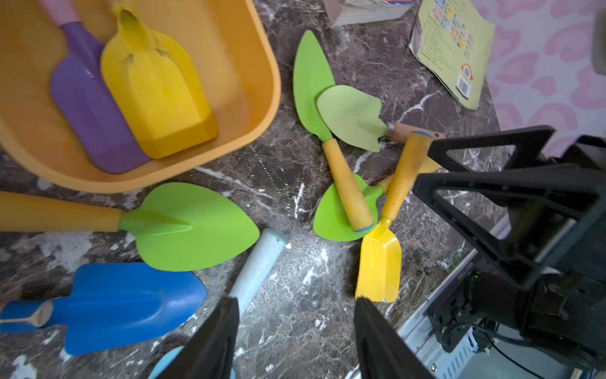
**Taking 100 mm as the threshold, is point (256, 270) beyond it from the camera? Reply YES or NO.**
YES.

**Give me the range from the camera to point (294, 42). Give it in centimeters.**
Depth: 24.7 cm.

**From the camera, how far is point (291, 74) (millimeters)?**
Estimated at 244 mm.

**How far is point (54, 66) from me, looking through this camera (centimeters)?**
15.8 cm, roughly.

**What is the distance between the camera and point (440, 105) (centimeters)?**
It's 34.8 cm away.

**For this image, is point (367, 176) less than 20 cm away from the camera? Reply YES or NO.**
NO.

